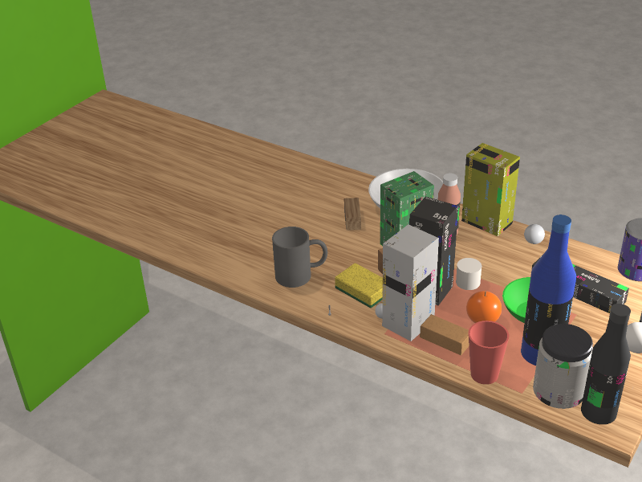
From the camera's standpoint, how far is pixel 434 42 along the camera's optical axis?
15.533 feet

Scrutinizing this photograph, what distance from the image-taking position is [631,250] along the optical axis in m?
1.805

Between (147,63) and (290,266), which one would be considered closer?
(290,266)

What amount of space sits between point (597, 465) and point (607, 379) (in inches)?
45.59

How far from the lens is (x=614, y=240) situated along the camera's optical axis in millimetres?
3342

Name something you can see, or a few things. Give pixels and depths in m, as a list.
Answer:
- box (444, 334): 1.692 m

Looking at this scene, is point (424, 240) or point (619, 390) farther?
point (424, 240)

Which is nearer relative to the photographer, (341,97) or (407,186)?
(407,186)

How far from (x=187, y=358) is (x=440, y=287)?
135.1 cm

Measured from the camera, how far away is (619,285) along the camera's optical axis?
1.777 metres

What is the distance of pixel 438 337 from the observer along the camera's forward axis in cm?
170.0

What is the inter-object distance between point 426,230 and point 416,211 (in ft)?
0.131

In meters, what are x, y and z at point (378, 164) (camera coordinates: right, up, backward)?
(0.239, 0.320, -3.813)

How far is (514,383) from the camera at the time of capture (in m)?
1.629

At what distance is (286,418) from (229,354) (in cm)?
33.8

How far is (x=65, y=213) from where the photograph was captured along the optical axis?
210.4 centimetres

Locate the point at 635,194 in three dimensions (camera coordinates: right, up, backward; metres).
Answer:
(1.228, 0.180, -3.573)

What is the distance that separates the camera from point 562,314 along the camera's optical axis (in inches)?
62.45
